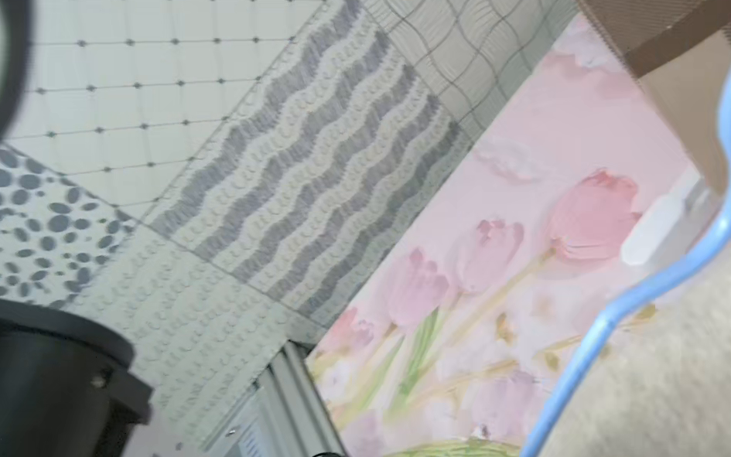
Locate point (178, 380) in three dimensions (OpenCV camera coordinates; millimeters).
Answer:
(-243, 195, 773)

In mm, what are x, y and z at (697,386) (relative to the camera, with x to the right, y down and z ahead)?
(69, 31, 96)

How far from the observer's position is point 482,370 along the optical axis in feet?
1.76

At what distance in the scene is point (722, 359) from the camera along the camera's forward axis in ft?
0.31

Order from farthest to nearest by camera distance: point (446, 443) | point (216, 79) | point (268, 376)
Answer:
point (268, 376) > point (216, 79) > point (446, 443)

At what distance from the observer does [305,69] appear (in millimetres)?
671

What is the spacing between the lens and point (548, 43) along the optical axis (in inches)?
31.13

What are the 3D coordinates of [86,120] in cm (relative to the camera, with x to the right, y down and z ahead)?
(-27.7, -10.3, 61.4)

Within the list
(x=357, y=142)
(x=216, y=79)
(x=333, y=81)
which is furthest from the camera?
(x=357, y=142)

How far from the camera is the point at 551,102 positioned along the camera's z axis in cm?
66.4

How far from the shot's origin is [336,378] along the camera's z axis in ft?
2.30

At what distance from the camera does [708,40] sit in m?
0.29

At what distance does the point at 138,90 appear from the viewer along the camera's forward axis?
619mm

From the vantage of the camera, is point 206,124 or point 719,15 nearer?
point 719,15

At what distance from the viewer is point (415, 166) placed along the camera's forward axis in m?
0.78

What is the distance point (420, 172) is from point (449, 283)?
0.691ft

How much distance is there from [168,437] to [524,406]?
1.000ft

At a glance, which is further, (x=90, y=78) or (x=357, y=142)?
(x=357, y=142)

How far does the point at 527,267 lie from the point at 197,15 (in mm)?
437

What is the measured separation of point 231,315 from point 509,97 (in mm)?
508

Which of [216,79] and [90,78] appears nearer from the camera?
[90,78]

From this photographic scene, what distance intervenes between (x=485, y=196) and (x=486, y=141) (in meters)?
0.09

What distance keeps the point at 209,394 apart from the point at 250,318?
0.403 ft
